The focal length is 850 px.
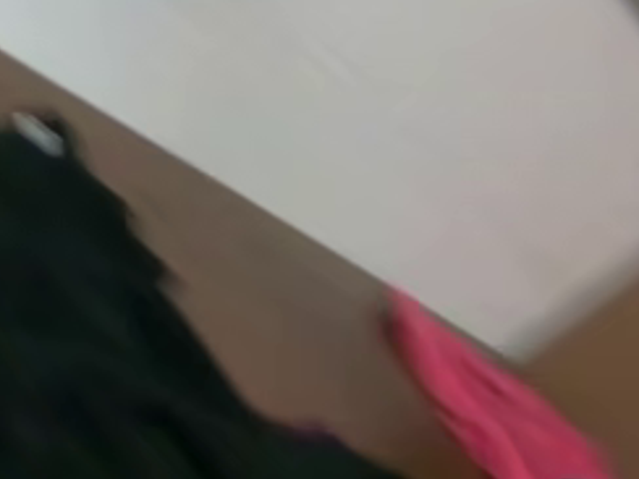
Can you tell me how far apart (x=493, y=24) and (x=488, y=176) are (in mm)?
182

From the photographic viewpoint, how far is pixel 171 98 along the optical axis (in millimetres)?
687

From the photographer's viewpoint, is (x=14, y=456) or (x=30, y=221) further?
(x=30, y=221)

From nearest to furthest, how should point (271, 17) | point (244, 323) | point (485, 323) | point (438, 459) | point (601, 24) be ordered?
point (244, 323)
point (271, 17)
point (438, 459)
point (601, 24)
point (485, 323)

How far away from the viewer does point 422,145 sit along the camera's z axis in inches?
32.98

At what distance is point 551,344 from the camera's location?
3.744 feet

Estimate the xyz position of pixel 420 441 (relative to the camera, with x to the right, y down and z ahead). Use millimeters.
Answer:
(77, 166, 735)

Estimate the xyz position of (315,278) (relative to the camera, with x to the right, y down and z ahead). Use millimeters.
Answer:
(-8, 36, 809)

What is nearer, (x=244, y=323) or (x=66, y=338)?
(x=66, y=338)

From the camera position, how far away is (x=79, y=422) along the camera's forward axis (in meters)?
0.294

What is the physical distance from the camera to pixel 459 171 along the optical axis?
2.890 feet

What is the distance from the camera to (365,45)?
0.728 meters

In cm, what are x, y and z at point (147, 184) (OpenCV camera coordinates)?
(-13.3, -4.2, 64.6)

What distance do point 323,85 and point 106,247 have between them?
31.4cm

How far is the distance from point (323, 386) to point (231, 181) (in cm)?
22.1

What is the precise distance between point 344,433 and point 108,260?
23.6 cm

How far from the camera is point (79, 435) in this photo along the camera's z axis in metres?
0.288

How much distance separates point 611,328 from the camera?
3.625 ft

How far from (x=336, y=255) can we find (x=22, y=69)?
41.7 cm

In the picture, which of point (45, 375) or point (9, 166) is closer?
point (45, 375)

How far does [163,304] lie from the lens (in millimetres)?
476

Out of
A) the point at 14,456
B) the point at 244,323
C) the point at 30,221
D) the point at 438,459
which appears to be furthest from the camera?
the point at 438,459

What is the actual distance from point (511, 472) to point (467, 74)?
1.162 feet
